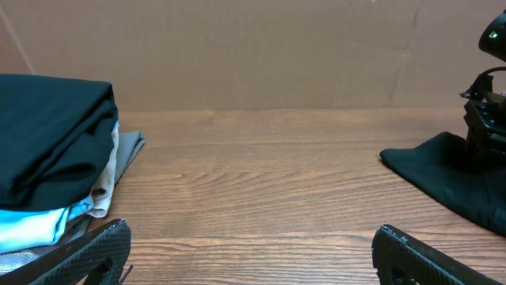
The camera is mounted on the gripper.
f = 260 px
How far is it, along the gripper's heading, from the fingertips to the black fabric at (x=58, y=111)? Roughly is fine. 23 cm
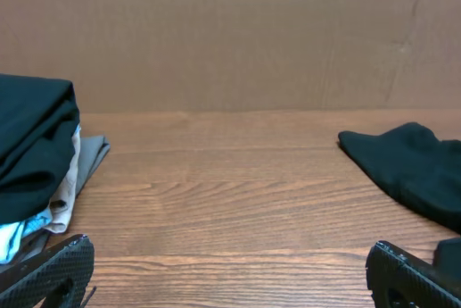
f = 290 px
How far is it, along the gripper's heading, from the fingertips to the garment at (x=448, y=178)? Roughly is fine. 27 cm
